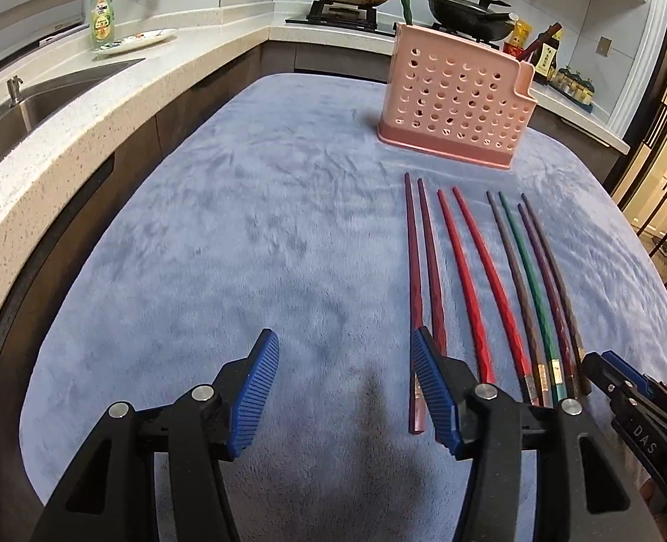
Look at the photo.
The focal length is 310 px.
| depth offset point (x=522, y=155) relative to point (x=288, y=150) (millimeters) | 88 |
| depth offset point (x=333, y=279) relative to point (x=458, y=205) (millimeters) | -68 |
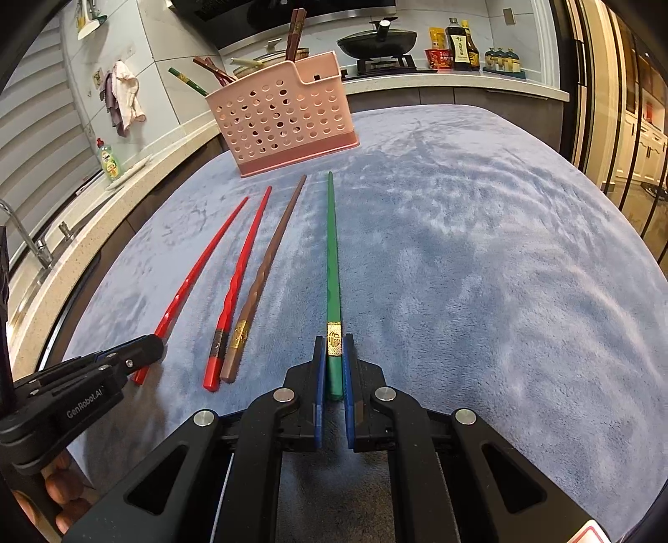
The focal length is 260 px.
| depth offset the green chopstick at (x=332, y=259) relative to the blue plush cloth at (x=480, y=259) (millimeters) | 28 |
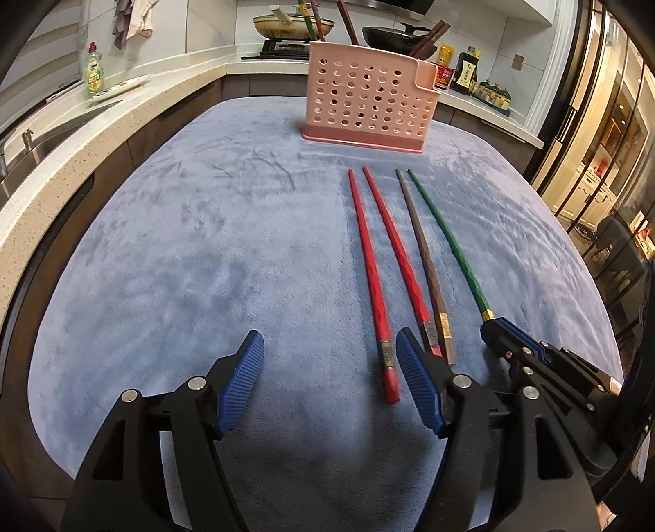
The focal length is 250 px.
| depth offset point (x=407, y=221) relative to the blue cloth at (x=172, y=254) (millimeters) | 56 |
